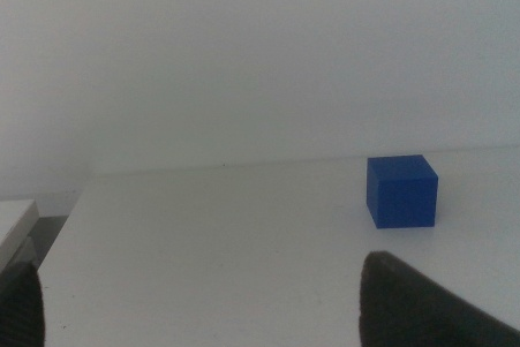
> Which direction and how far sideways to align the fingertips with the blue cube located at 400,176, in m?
From here, 0.190 metres right.
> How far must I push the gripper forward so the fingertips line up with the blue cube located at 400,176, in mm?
Something like 327 millimetres.
